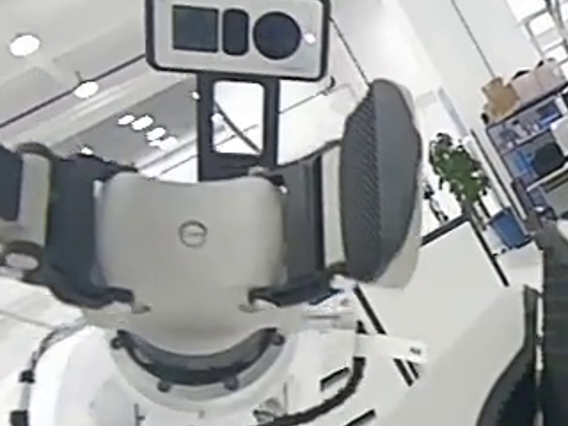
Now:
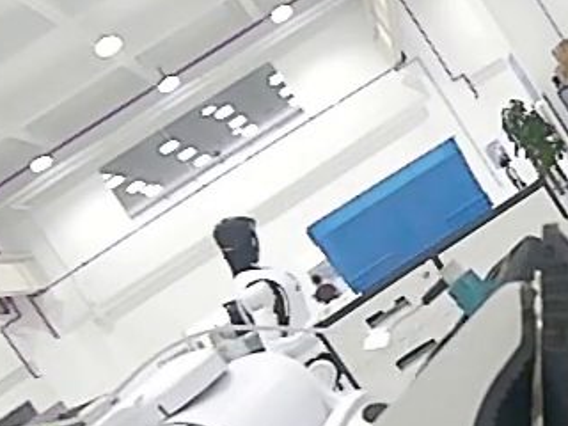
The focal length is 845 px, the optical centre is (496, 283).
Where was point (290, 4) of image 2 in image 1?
hidden
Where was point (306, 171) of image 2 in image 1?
hidden
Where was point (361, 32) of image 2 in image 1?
hidden
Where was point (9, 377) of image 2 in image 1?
out of view
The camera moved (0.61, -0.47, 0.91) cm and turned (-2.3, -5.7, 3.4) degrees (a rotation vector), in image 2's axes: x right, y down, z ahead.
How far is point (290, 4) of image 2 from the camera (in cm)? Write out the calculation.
Same point in image 1: hidden, so can't triangulate
Estimated depth ≈ 677.6 cm
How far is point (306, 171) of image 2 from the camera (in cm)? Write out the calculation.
Same point in image 1: hidden, so can't triangulate
Estimated depth ≈ 677.0 cm
